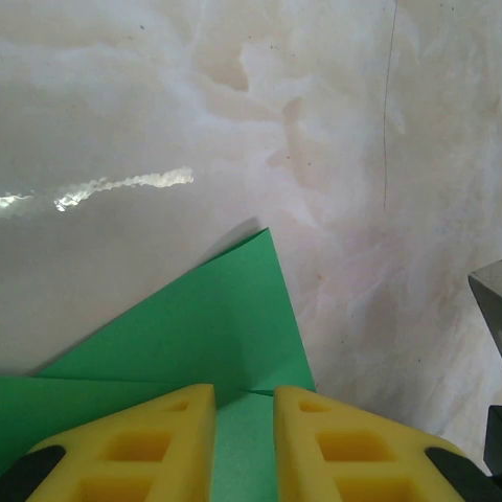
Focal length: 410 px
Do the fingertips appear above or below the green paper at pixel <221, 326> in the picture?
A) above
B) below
B)
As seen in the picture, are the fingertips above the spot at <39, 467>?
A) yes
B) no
A)
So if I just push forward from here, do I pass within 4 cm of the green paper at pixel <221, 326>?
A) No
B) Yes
B)
